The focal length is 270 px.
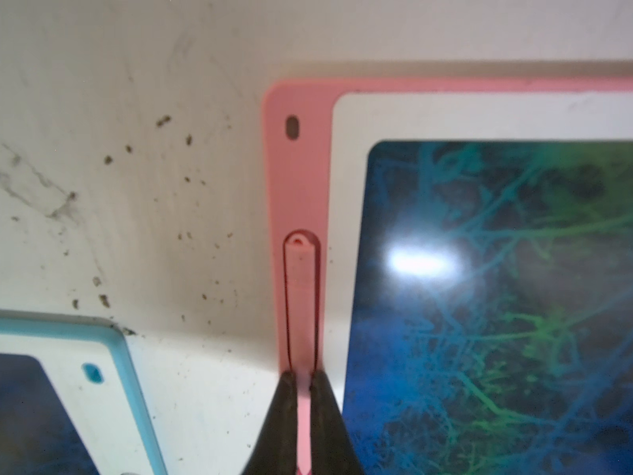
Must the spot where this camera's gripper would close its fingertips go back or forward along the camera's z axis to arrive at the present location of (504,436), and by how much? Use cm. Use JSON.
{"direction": "forward", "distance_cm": 2.1}

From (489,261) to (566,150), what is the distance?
0.030m

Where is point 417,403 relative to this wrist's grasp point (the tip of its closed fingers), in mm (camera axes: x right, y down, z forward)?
(43, 10, 10)

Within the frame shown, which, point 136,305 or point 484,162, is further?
point 136,305

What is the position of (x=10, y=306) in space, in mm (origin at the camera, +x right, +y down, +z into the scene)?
(-106, 22, 87)

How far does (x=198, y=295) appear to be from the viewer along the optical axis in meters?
0.086

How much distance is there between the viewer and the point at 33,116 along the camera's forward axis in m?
0.061

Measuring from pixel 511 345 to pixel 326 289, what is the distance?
0.066 meters

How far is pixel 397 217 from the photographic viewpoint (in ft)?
0.231

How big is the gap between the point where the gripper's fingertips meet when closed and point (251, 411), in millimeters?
36

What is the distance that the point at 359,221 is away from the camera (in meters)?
0.070

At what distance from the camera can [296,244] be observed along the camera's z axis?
7.3 cm

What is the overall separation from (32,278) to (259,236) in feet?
0.251

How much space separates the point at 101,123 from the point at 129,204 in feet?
0.065

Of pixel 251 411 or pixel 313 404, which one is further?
pixel 251 411

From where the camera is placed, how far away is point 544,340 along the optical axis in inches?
3.59

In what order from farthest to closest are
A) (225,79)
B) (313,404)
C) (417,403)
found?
(417,403) → (313,404) → (225,79)

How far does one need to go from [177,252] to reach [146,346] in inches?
1.69

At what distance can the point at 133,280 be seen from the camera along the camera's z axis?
0.083 metres

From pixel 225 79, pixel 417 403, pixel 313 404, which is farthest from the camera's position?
pixel 417 403

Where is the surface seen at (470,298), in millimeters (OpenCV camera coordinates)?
(46, 17, 83)

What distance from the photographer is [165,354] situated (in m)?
0.098

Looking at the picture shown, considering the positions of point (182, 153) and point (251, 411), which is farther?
point (251, 411)

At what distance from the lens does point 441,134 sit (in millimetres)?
61

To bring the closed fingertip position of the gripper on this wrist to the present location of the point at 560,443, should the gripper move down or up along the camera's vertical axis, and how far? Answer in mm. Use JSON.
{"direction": "down", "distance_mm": 33}

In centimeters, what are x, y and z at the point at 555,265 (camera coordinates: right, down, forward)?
(6.7, 0.7, 7.8)

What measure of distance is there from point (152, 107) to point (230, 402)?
10.7 cm
